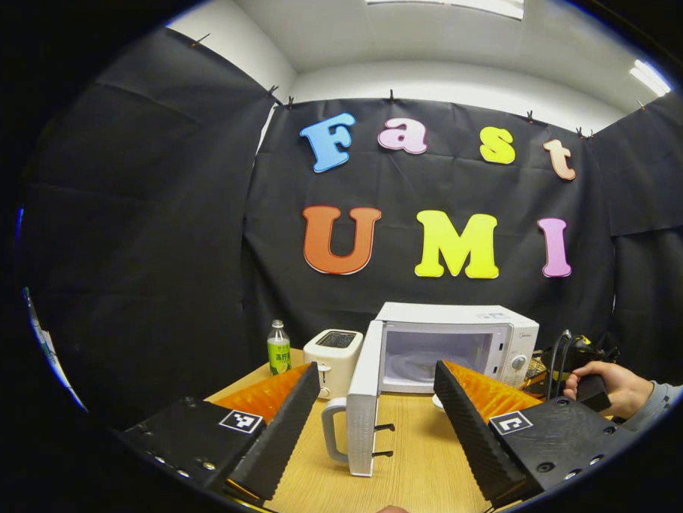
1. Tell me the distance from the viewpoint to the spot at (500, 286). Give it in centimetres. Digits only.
77.0
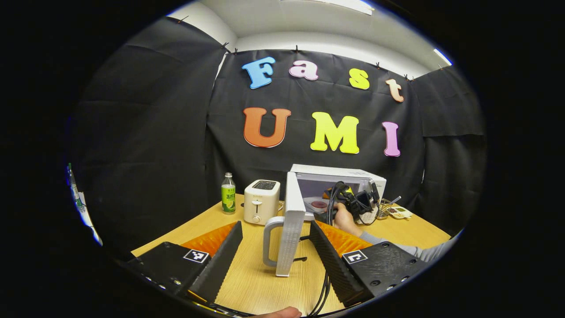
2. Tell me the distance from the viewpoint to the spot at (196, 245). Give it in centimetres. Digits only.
7.9
